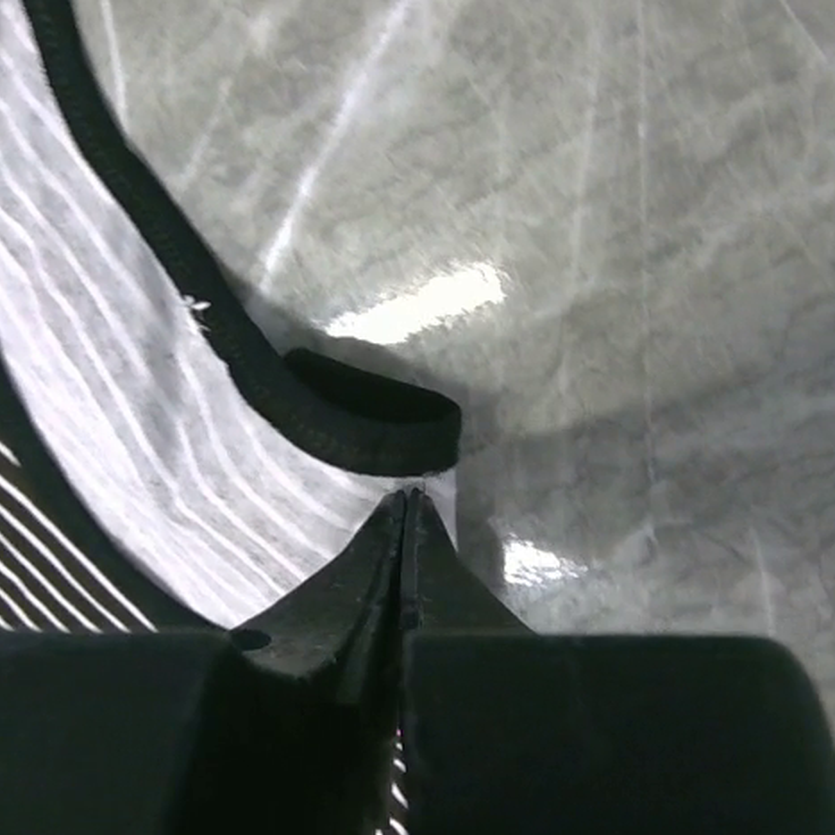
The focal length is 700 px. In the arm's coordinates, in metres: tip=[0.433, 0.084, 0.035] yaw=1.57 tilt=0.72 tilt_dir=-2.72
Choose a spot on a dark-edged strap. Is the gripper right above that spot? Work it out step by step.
Dark-edged strap: pixel (345, 404)
Spot straight below the gripper: (440, 484)
Offset right in the picture ~ -0.023 m
Offset up in the picture ~ 0.018 m
Picture right, in the arm's axes = (cos(yaw), sin(yaw)) = (cos(1.57), sin(1.57)) = (0.001, 1.000)
Picture up, in the arm's axes = (-sin(yaw), cos(yaw)) = (-1.000, 0.001)
Move = offset right * picture right + offset up * picture up = -0.023 * (0.001, 1.000) + 0.018 * (-1.000, 0.001) = (-0.018, -0.023) m
New position = tip + move = (0.433, 0.084) + (-0.018, -0.023) = (0.415, 0.061) m
Length of the move = sqrt((-0.018)**2 + (-0.023)**2) = 0.029 m
Lined up (within 0.02 m)? 0.029 >= 0.02, so no
